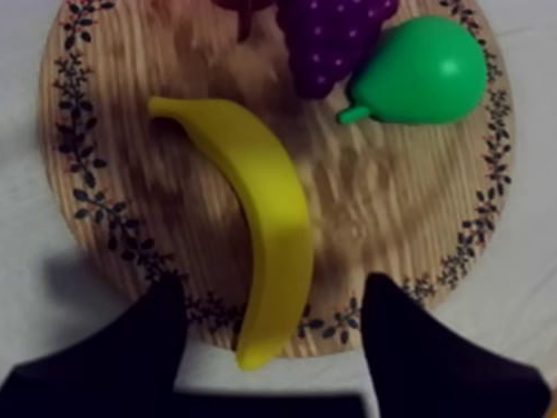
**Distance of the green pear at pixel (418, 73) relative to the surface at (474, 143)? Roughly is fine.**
8 cm

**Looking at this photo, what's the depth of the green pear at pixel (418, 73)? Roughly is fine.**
21 cm

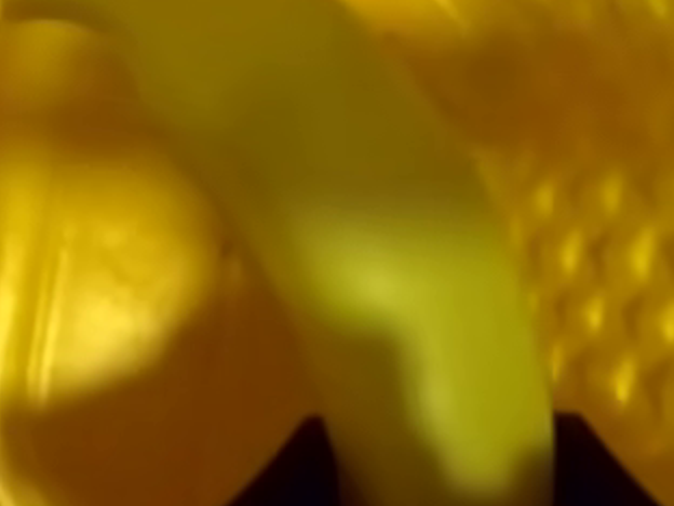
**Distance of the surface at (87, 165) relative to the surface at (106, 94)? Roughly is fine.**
2 cm

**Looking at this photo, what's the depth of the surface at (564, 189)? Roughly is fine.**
20 cm

